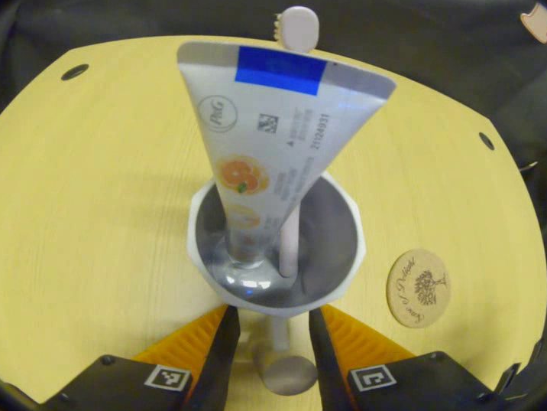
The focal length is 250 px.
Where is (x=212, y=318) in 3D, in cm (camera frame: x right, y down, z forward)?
(-3.7, 7.6, 12.8)

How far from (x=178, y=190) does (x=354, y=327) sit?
187mm

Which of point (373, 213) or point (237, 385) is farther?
point (373, 213)

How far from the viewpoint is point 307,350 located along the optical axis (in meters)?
0.172

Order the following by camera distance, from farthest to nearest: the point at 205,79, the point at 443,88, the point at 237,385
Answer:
the point at 443,88 > the point at 237,385 > the point at 205,79

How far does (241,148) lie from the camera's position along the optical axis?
65 mm

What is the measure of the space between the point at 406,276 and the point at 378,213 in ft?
0.271

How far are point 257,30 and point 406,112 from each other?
340mm

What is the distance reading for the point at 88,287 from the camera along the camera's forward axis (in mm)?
153

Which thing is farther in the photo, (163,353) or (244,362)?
(244,362)

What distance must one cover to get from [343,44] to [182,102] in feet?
1.270

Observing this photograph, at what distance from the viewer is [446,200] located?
11.04 inches

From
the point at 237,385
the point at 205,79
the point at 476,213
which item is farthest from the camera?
the point at 476,213

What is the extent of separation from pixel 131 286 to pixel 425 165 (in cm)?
38.8

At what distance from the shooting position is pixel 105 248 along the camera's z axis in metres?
0.172

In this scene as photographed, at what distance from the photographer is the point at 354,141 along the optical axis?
0.945 feet

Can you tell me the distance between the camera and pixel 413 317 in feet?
0.641

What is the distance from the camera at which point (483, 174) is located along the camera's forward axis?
339 mm

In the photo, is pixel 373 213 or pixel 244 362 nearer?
pixel 244 362

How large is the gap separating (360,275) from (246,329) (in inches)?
4.59

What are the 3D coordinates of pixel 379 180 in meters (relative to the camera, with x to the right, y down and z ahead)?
(0.124, -0.033, 0.266)

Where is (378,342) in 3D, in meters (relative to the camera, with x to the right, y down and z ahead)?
(0.050, 0.074, 0.092)

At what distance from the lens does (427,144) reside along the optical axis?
32.6 cm
